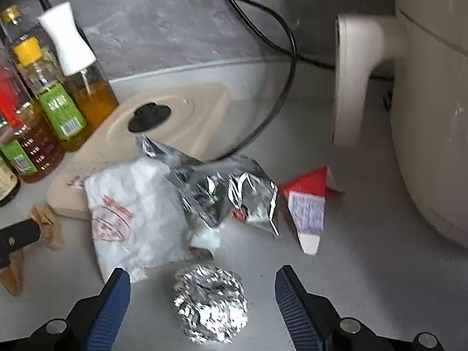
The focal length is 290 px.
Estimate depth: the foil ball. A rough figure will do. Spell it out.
one hundred fifty-four millimetres

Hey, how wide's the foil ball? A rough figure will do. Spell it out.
forty-three millimetres

